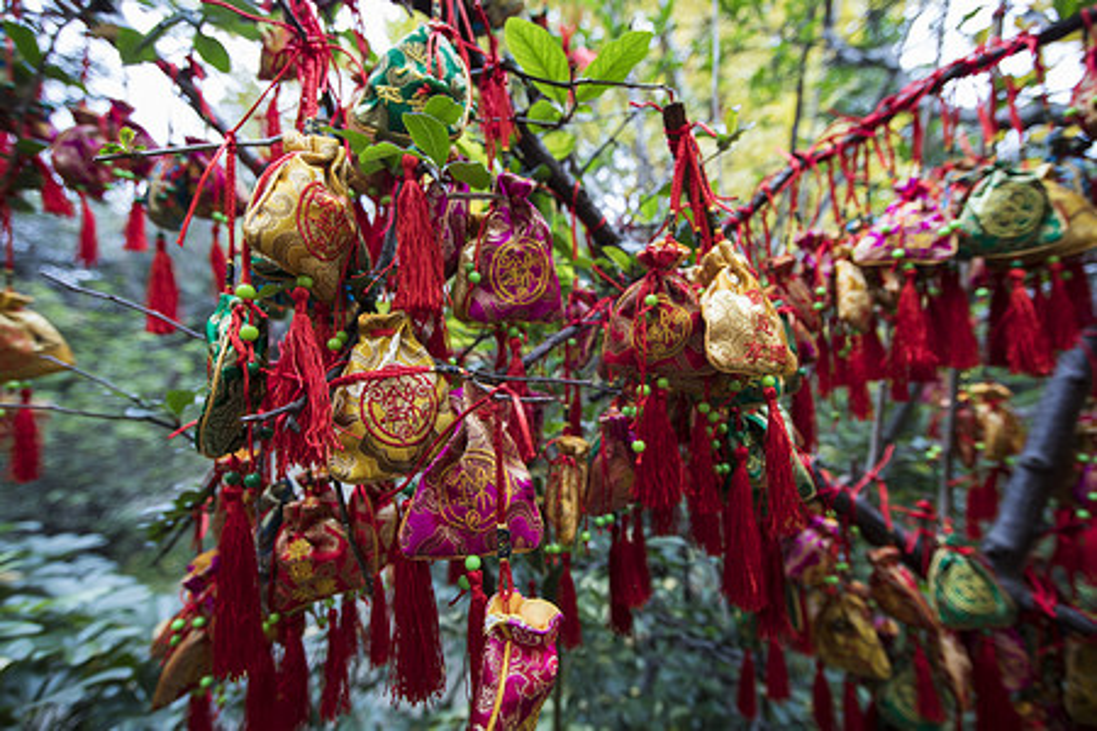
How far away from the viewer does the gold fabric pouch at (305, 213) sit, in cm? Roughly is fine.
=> 29cm
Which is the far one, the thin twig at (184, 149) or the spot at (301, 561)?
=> The spot at (301, 561)
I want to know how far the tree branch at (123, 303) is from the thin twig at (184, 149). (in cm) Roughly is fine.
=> 14cm
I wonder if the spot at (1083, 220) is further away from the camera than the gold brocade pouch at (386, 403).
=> Yes
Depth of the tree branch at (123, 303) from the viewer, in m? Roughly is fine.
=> 0.36m
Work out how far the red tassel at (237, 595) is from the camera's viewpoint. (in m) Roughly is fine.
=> 0.33m
